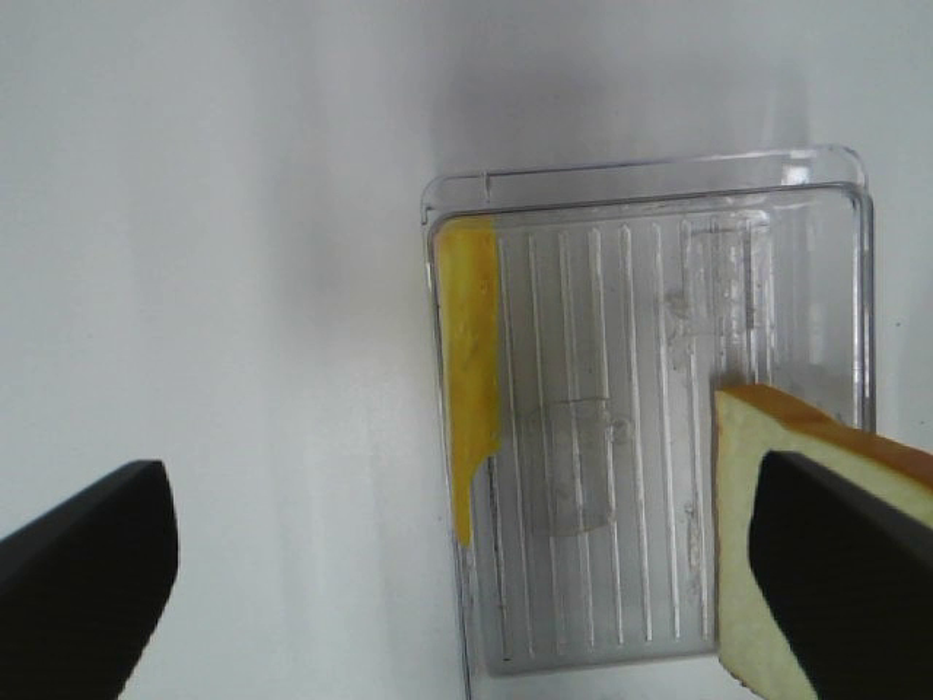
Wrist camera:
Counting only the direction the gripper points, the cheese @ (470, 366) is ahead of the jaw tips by 0.120 metres.
